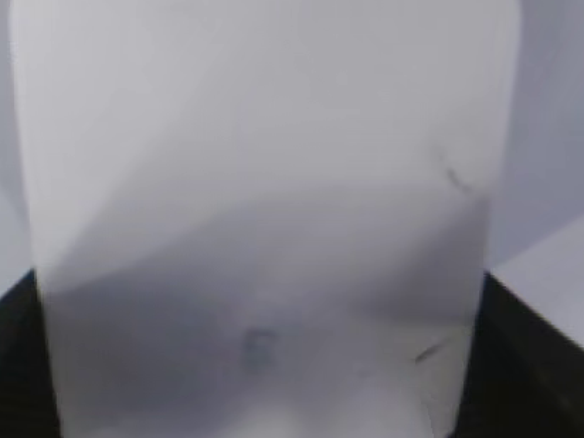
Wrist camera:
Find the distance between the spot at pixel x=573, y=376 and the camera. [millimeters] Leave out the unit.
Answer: 84
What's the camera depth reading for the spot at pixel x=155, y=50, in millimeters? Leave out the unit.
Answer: 81
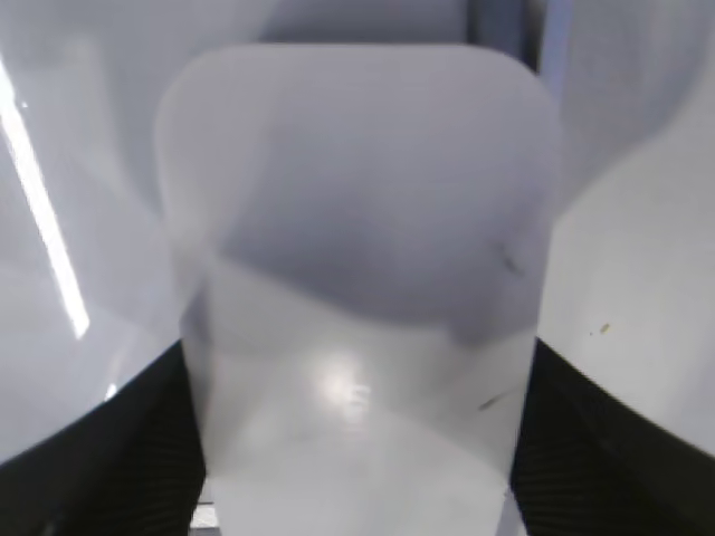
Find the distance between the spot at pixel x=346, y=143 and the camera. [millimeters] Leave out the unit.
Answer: 80
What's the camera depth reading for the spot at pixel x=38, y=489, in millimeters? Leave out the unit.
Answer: 66
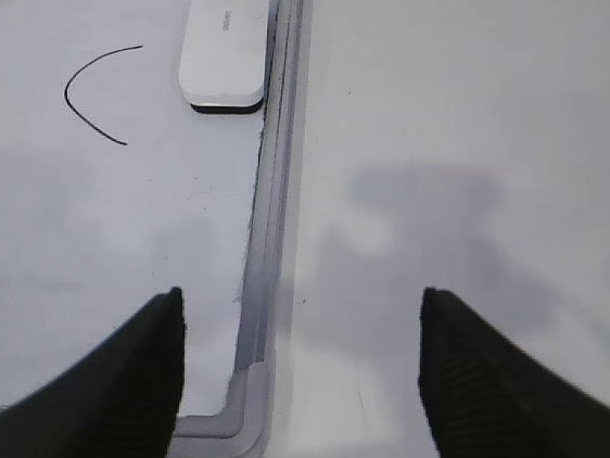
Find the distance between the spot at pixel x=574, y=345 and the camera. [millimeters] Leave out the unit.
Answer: 315
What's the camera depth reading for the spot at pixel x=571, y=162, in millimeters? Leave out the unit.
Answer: 385
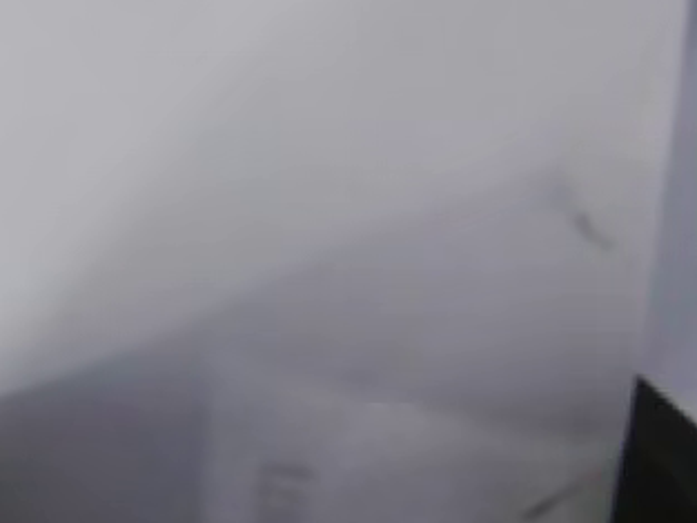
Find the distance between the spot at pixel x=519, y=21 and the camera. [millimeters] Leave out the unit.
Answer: 81
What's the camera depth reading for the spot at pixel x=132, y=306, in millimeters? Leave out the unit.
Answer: 90
